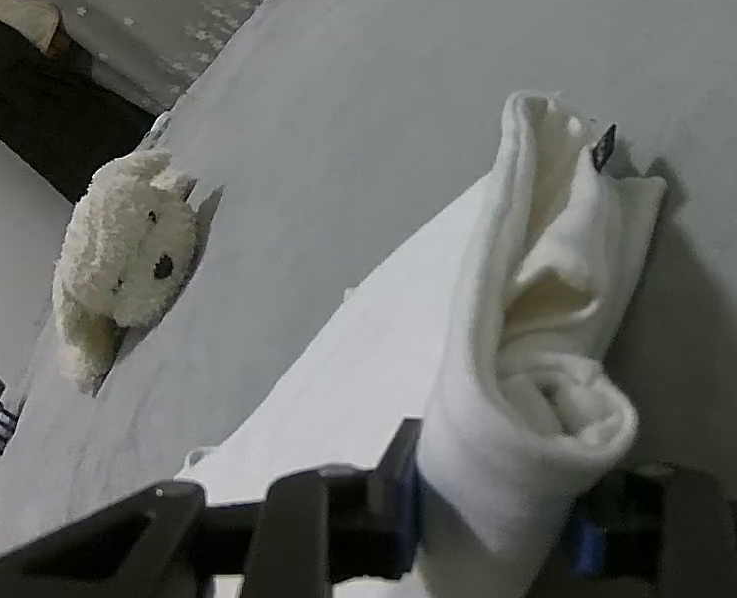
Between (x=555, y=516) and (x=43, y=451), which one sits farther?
(x=43, y=451)

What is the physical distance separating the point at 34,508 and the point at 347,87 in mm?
543

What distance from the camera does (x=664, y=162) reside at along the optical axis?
21.0 centimetres

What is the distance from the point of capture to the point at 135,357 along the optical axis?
637 millimetres

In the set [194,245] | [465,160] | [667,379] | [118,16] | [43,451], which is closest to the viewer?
[667,379]

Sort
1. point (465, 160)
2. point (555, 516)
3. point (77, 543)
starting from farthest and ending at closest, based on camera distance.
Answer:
point (465, 160) → point (555, 516) → point (77, 543)

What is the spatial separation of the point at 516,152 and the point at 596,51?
0.505ft

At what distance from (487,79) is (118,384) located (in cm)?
45.1

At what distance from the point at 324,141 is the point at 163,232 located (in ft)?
0.661

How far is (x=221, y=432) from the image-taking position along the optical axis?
38.6 centimetres

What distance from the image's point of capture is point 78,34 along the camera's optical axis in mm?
2659

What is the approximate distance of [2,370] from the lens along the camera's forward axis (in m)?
2.144

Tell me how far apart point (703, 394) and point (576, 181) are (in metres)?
0.058

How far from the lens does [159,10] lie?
257.9cm

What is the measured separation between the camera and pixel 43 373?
45.95 inches

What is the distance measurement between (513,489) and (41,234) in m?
2.810

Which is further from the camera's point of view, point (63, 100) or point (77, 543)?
point (63, 100)

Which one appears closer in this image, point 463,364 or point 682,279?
point 463,364

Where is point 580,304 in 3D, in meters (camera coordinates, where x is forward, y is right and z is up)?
(0.134, 0.040, -0.001)

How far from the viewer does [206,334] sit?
498 mm

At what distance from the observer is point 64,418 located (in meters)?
0.795

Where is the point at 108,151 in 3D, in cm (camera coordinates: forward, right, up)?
(281.3, -107.1, 57.9)

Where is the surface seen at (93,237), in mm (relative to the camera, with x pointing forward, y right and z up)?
(613, -243, 50)
